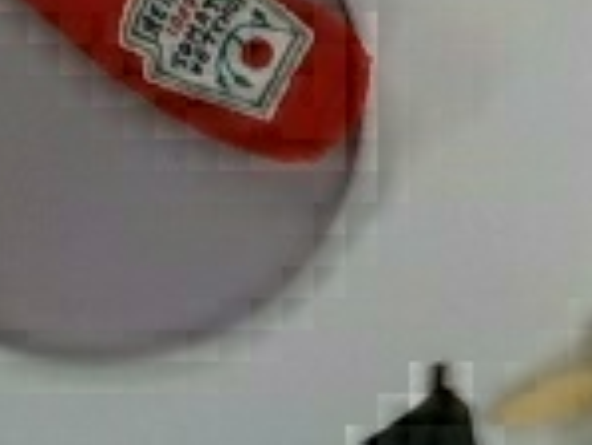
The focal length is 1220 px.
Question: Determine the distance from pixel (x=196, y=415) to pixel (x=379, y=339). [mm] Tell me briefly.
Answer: The real-world distance between pixel (x=196, y=415) and pixel (x=379, y=339) is approximately 90 millimetres.

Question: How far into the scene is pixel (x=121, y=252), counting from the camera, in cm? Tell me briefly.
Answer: Measured from the camera, pixel (x=121, y=252) is 55.6 centimetres away.

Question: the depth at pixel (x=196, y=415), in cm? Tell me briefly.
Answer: In this image, the depth of pixel (x=196, y=415) is roughly 56.1 centimetres.

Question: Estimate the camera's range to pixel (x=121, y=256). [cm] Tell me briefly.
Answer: The depth of pixel (x=121, y=256) is 55.5 centimetres.

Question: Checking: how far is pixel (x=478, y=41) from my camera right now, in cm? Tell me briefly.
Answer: Pixel (x=478, y=41) sits 56.1 centimetres from the camera.

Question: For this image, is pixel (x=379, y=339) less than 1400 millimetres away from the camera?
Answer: Yes.

